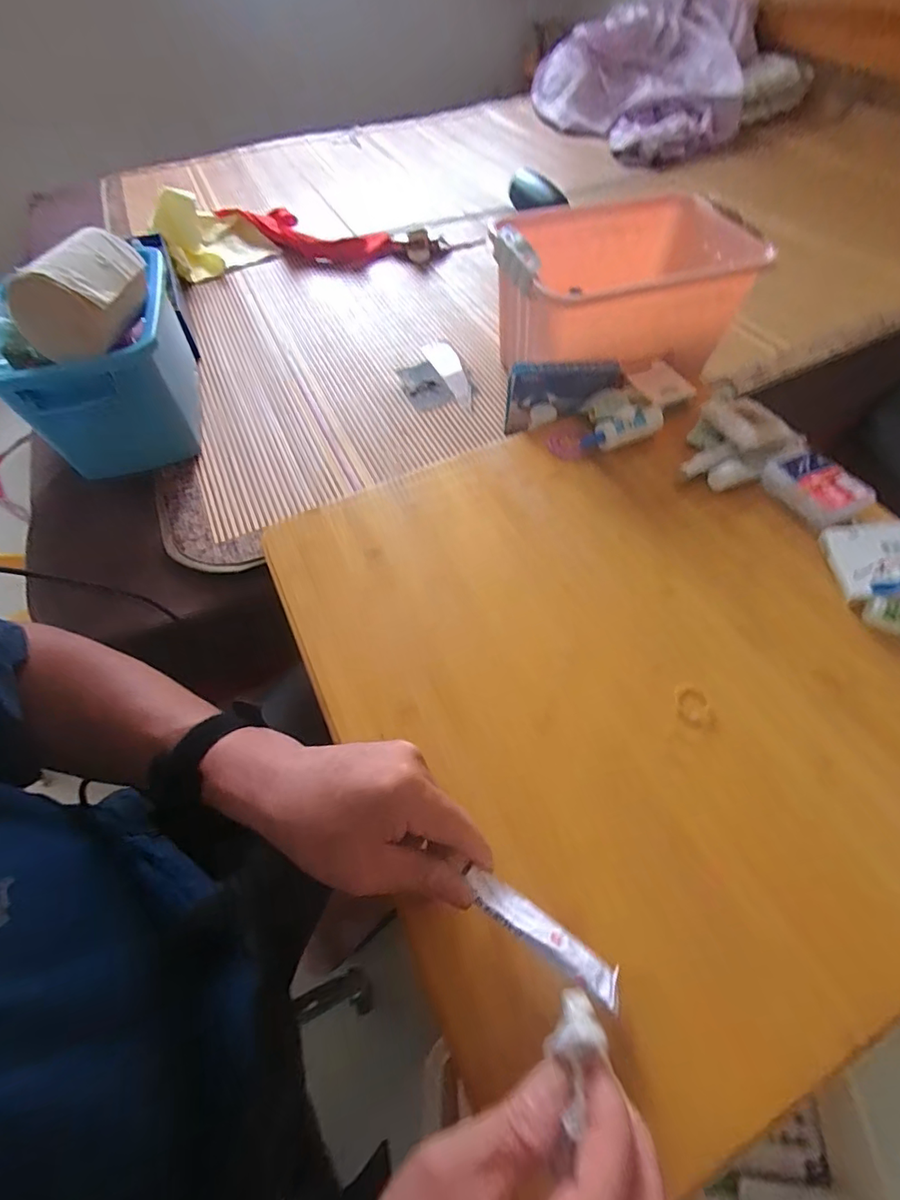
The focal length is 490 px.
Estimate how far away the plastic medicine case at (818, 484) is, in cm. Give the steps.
Edges: (773, 458), (856, 518)
Real span ≈ 10.3 cm
Span in the image = √((856 − 773)² + (518 − 458)²) = 102 px
Depth = focal length × real span / span in the image = 490 × 10.3 / 102 = 49.5 cm
